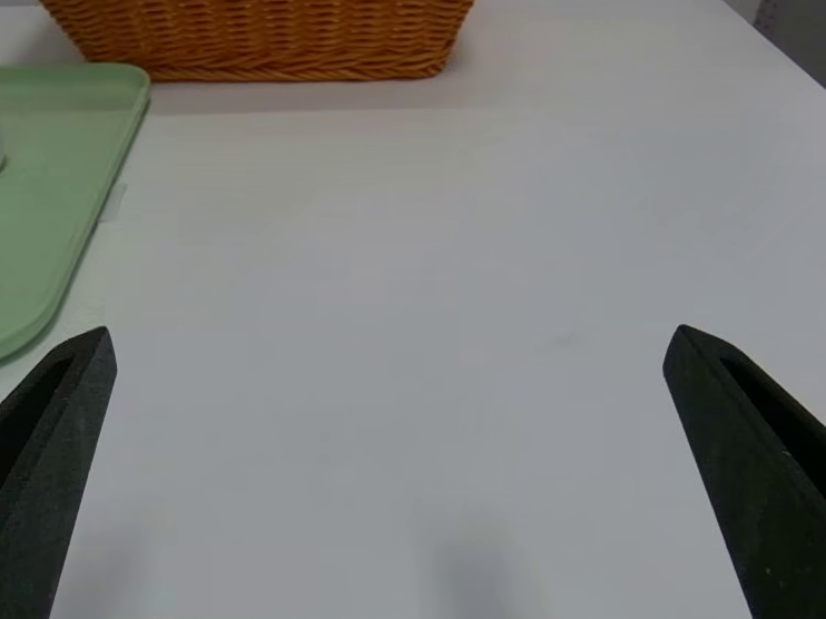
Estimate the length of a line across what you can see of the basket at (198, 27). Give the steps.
Real size ≈ 23.4 cm
Opposite edges: (61, 28), (459, 28)
Apparent size = 459 − 61 = 398 px
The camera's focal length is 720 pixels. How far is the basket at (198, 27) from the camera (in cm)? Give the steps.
Distance = focal length × real size ÷ apparent size = 720 × 23.4 ÷ 398 = 42.3 cm
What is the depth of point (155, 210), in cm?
34.7
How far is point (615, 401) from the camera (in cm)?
25.1
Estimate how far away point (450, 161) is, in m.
0.37
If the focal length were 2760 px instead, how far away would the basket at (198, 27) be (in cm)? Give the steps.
Distance = focal length × real size ÷ apparent size = 2760 × 23.4 ÷ 398 = 162.3 cm
